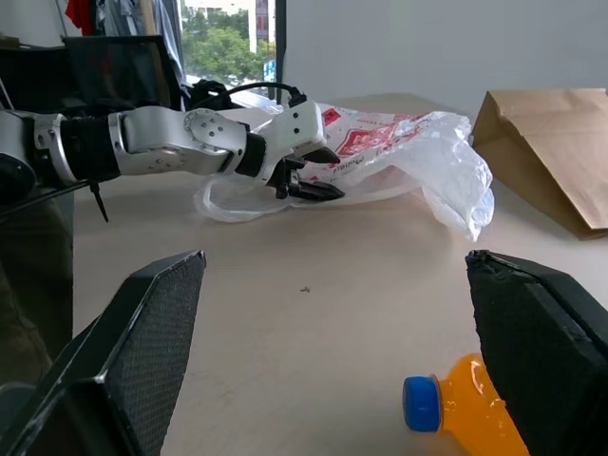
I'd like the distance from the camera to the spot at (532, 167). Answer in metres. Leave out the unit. 0.457
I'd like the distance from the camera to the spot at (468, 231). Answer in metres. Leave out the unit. 0.348
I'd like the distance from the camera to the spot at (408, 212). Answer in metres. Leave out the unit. 0.431
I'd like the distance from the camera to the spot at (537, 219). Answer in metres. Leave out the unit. 0.426
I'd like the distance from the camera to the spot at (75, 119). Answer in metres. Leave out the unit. 0.338
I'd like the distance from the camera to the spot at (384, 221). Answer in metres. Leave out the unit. 0.411
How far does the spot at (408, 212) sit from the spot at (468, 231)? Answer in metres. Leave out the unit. 0.092
